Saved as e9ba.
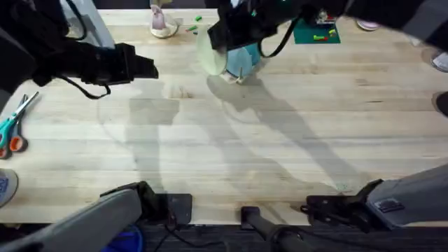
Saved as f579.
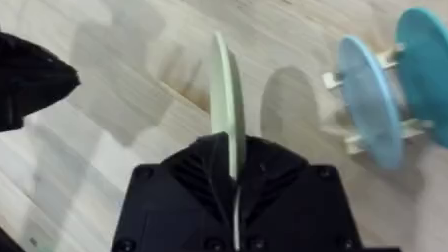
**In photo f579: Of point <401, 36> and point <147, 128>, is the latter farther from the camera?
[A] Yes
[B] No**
[A]

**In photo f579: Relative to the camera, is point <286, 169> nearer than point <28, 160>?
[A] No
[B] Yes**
[B]

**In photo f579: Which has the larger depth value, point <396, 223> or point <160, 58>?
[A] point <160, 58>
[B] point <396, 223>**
[A]

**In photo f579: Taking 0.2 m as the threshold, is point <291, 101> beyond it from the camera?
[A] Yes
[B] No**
[A]

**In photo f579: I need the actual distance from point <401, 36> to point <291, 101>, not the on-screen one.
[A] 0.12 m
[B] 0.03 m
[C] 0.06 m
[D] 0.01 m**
[A]

